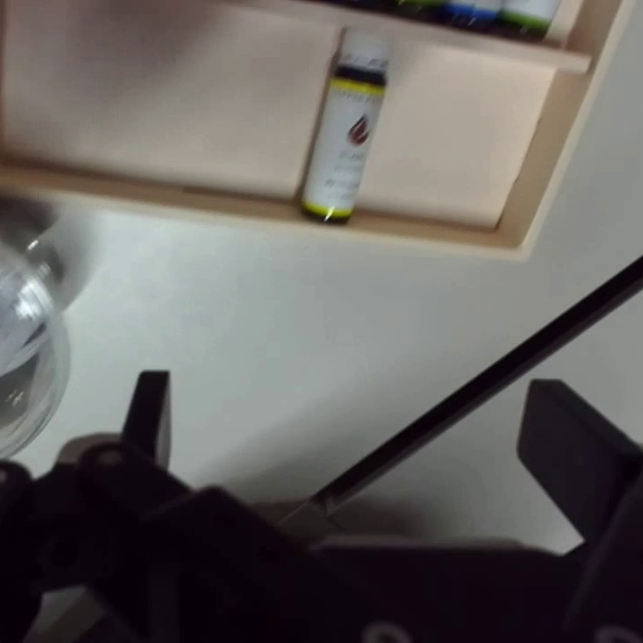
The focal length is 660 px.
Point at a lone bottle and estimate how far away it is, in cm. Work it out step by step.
Pixel: (345, 142)
Edge pixels: (319, 119), (374, 133)
Size in pixels = √((374 - 319)² + (133 - 119)²) = 57 px
Actual size ≈ 2.5 cm
Distance = focal length · actual size / size in pixels = 660 · 2.5 / 57 = 28.9 cm
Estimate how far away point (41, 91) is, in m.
0.277
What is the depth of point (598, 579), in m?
0.079
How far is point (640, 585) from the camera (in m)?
0.079
